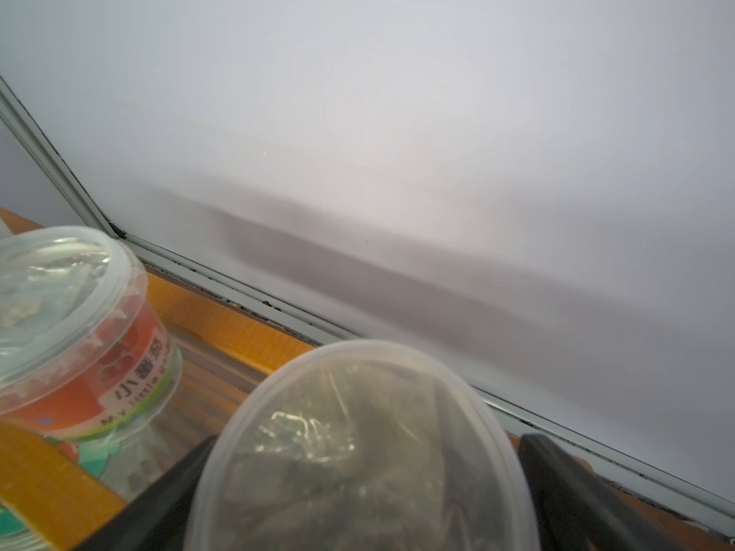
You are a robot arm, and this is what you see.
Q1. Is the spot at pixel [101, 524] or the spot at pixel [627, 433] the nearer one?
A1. the spot at pixel [101, 524]

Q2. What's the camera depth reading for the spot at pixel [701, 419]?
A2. roughly 0.286 m

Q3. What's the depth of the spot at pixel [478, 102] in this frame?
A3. roughly 0.204 m

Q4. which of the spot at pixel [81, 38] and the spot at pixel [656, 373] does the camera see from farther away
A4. the spot at pixel [81, 38]

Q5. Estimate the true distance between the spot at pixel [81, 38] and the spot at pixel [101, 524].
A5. roughly 0.450 m

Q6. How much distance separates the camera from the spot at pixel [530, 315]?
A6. roughly 0.296 m

